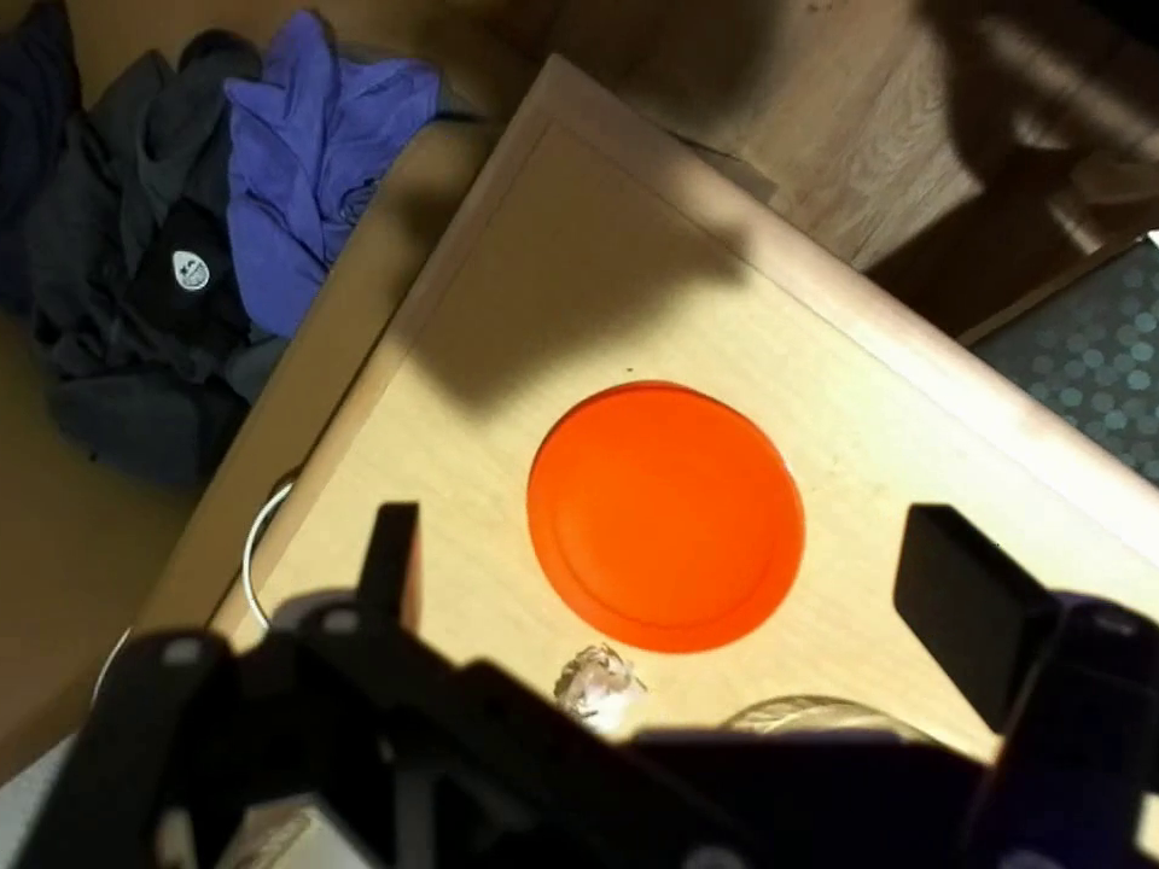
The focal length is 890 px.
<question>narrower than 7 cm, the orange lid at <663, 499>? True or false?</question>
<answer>False</answer>
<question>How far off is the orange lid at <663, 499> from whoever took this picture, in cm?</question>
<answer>48.7 cm</answer>
